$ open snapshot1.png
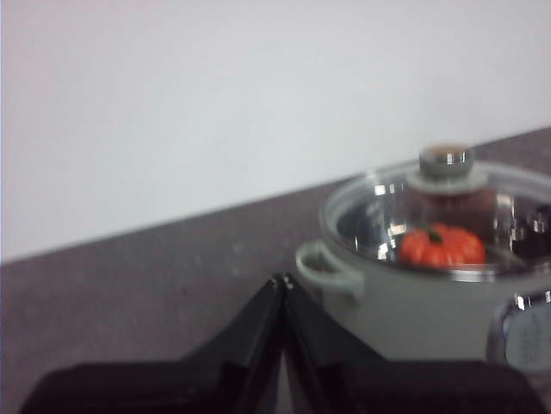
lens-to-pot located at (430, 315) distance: 28.9 cm
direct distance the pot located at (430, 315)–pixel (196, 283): 37.1 cm
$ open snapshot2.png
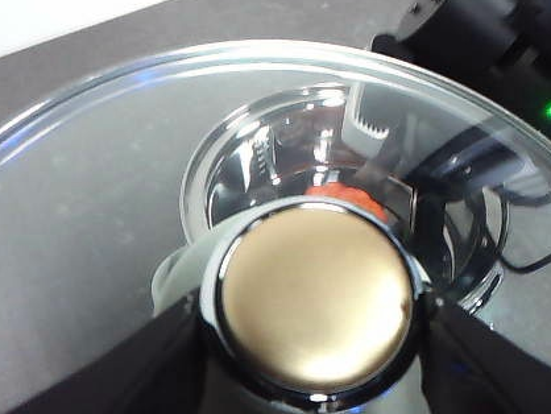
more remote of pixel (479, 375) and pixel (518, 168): Pixel (518, 168)
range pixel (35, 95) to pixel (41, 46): 10.0 cm
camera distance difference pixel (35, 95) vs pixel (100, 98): 52.8 cm
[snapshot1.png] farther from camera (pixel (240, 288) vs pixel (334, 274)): Pixel (240, 288)
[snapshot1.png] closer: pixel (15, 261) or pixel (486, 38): Pixel (15, 261)
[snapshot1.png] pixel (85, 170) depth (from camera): 72.4 cm
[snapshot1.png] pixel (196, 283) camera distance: 57.4 cm
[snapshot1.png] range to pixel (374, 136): 91.9 cm
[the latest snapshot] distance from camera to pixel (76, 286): 52.2 cm
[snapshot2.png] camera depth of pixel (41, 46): 79.8 cm
